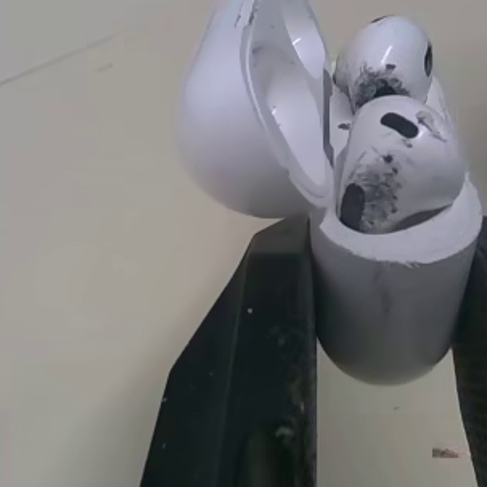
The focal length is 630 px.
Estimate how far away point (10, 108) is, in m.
0.25
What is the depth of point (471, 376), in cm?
7.4
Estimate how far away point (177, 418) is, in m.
0.06
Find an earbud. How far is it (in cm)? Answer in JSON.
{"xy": [402, 166], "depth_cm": 6.9}
